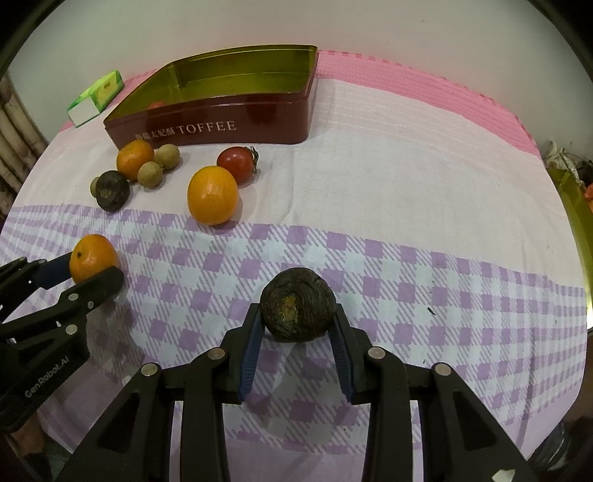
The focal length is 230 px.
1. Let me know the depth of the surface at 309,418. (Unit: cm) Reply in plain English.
The camera sees the surface at 309,418 at a depth of 10.2 centimetres.
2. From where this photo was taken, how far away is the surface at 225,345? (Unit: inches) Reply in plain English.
Seen from the camera, the surface at 225,345 lies at a depth of 3.4 inches.
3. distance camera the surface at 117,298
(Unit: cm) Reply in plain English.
The surface at 117,298 sits 13.0 centimetres from the camera.
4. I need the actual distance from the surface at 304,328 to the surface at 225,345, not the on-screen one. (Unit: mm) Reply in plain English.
As the crow flies, the surface at 304,328 to the surface at 225,345 is 36 millimetres.
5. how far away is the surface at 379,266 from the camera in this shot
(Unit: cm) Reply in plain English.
In camera coordinates, the surface at 379,266 has a depth of 13.8 centimetres.
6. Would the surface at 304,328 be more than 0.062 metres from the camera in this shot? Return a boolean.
true
